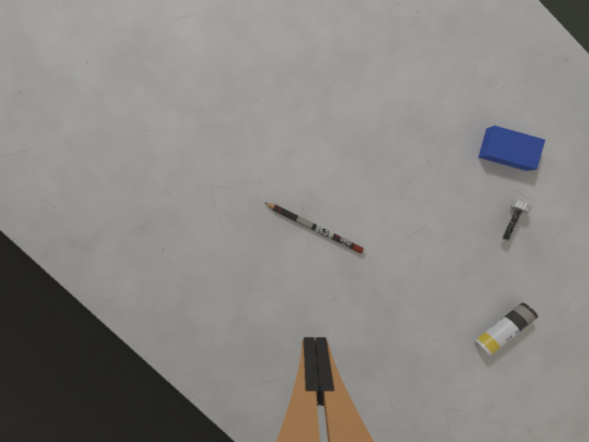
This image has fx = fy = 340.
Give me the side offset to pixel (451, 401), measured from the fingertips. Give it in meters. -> 0.173 meters right
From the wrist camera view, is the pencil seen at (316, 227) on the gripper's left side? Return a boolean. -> False
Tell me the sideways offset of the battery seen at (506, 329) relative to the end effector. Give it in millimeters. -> 224 millimeters right
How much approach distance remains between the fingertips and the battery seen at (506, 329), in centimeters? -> Approximately 19.0 centimeters
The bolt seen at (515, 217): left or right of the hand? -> Right
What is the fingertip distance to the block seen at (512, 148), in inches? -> Approximately 13.1 inches
